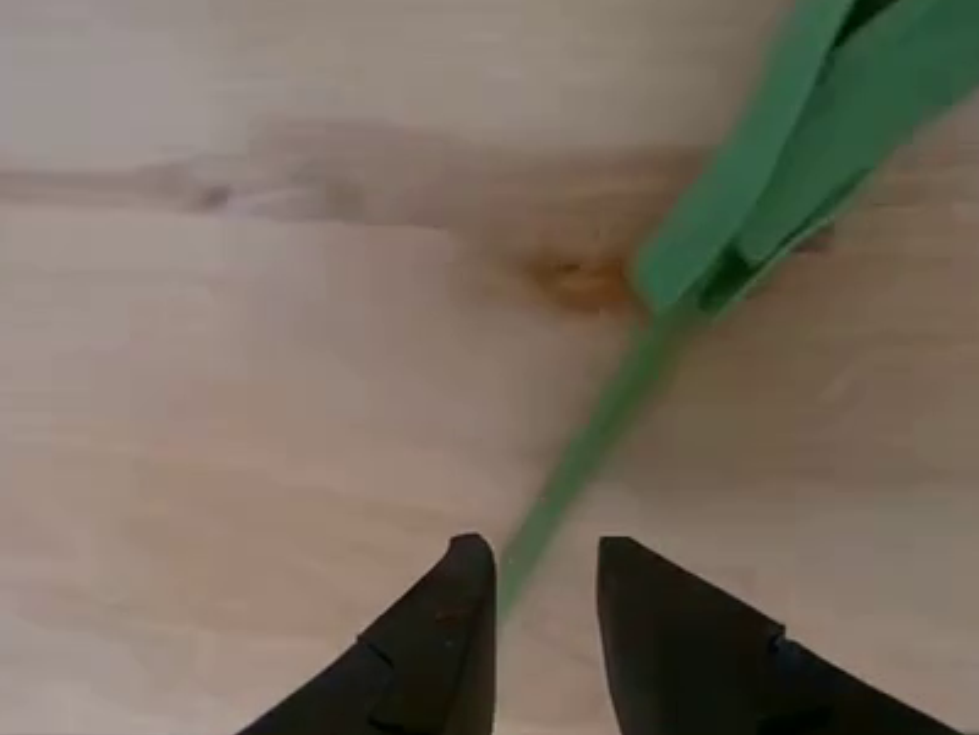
Query: In a horizontally flipped copy of this photo, which side would the green leaf at (x=850, y=99) be on compared with the stem at (x=593, y=429), right or left? Answer in JSON.
Result: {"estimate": "left"}
Query: If this picture were rotated 180 degrees, would the stem at (x=593, y=429) end up to the left or right of the green leaf at (x=850, y=99)? Answer in JSON.
Result: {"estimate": "right"}
Query: If the photo is revealed on screen with a downward wipe, which of the stem at (x=593, y=429) or the green leaf at (x=850, y=99) shows up first? Answer in JSON.
Result: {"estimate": "the green leaf"}
